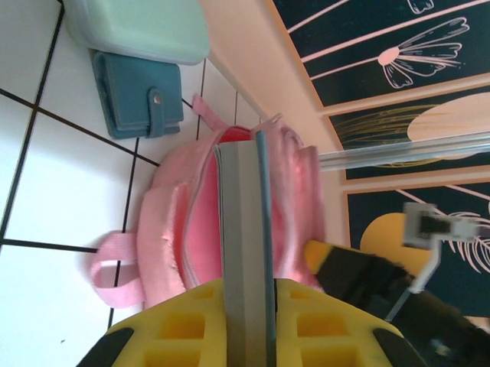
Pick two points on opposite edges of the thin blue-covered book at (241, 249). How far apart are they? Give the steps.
Actual size ≈ 1.1 cm
Endpoints: (222, 251), (271, 248)
Apparent size = √((271 − 222)² + (251 − 248)²) = 49 px
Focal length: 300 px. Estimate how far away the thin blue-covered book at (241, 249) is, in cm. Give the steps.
Depth = focal length × actual size ÷ apparent size = 300 × 1.1 ÷ 49 = 6.7 cm
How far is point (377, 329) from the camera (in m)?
0.063
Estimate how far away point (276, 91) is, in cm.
59.6
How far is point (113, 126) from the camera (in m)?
0.283
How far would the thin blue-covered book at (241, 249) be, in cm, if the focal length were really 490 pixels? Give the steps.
Depth = focal length × actual size ÷ apparent size = 490 × 1.1 ÷ 49 = 11.0 cm
